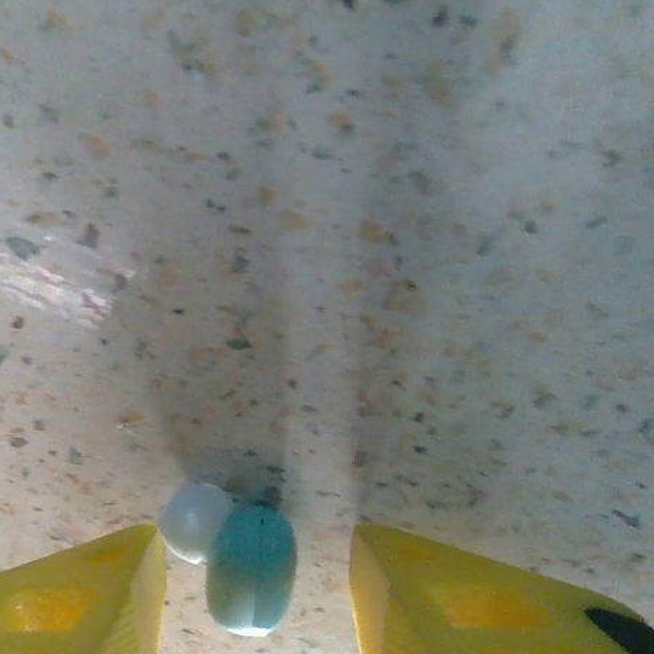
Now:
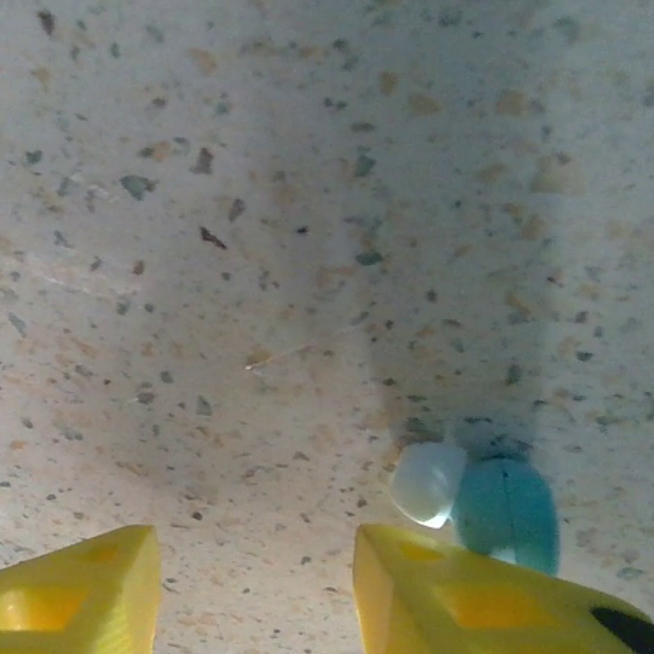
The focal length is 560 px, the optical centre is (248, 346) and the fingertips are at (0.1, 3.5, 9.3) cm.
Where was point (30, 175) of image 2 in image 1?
out of view
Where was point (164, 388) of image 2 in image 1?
[36, 435]
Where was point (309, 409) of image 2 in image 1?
[175, 468]
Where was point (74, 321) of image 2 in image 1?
out of view
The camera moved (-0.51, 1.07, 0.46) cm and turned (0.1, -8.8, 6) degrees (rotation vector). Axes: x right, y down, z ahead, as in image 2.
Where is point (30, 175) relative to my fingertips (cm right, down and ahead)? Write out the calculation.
Same point in image 1: out of view, so can't triangulate
Estimated depth ≈ 7.6 cm
Right of the camera = (x - centre x) × depth / focal length = (30 - 248) × 7.6 / 560 = -3.0 cm
Down from the camera = (y - centre y) × depth / focal length = (175 - 346) × 7.6 / 560 = -2.3 cm
From the fingertips = (right, down, depth) - fingertips = (-3.0, -2.3, 7.6) - (0.1, 3.5, 9.3) = (-3.1, -5.8, -1.7) cm
Between the fingers? no
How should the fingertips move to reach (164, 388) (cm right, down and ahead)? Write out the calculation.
Same point in image 1: (36, 435)
Lens distortion: small
Corrected for the turn = (36, 435) rotated by (-0.1, 8.8, -6) degrees = (139, 449)
Shift in y = 449 - 388 = 61 px
Pixels from centre = 449 - 346 = 103 px
Depth = (focal length × move down - pixels from centre × move ahead) / shift = (560 × 1.07 - 103 × 0.46) / 61 = (599.2 - 47.38) / 61 = 551.82 / 61 = 9.0 cm
Right of the camera = (x - centre x) × depth / focal length = (164 - 248) × 9.0 / 560 = -1.4 cm
Down from the camera = (y - centre y) × depth / focal length = (388 - 346) × 9.0 / 560 = 0.7 cm
From the fingertips = (right, down, depth) - fingertips = (-1.4, 0.7, 9.0) - (0.1, 3.5, 9.3) = (-1.5, -2.8, -0.3) cm
Between the fingers? no
